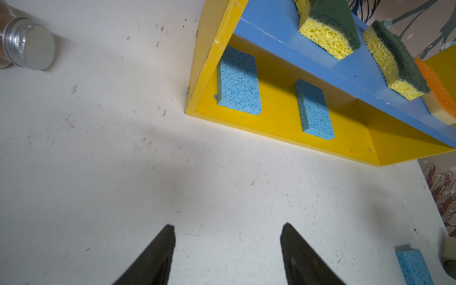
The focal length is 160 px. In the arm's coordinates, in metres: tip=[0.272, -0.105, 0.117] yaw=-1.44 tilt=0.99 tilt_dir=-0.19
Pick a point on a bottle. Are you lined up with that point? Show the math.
Bottle: at (38, 46)
Where the gripper would land if it went straight down: (183, 227)
Gap right in the image ≈ -0.165 m
Gap up in the image ≈ 0.152 m
Image right, in the arm's axes = (cos(yaw), sin(yaw)) = (cos(-1.44), sin(-1.44)) = (0.130, -0.991)
Image up, in the arm's axes = (-sin(yaw), cos(yaw)) = (0.991, 0.130)
Move = gap right * image right + gap up * image up = -0.165 * (0.130, -0.991) + 0.152 * (0.991, 0.130) = (0.129, 0.183) m
New position = tip + move = (0.272, -0.105) + (0.129, 0.183) = (0.401, 0.078) m
Length of the move = sqrt(0.129^2 + 0.183^2) = 0.224 m
Lined up (within 0.02 m)? 0.224 >= 0.02, so no
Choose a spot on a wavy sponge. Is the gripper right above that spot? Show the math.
Wavy sponge: at (326, 23)
Where the gripper would land if it went straight down: (183, 227)
Gap right in the image ≈ 0.077 m
Gap up in the image ≈ 0.157 m
Image right, in the arm's axes = (cos(yaw), sin(yaw)) = (cos(-1.44), sin(-1.44)) = (0.130, -0.991)
Image up, in the arm's axes = (-sin(yaw), cos(yaw)) = (0.991, 0.130)
Move = gap right * image right + gap up * image up = 0.077 * (0.130, -0.991) + 0.157 * (0.991, 0.130) = (0.166, -0.056) m
New position = tip + move = (0.272, -0.105) + (0.166, -0.056) = (0.438, -0.161) m
Length of the move = sqrt(0.166^2 + (-0.056)^2) = 0.175 m
Lined up (within 0.02 m)? 0.175 >= 0.02, so no
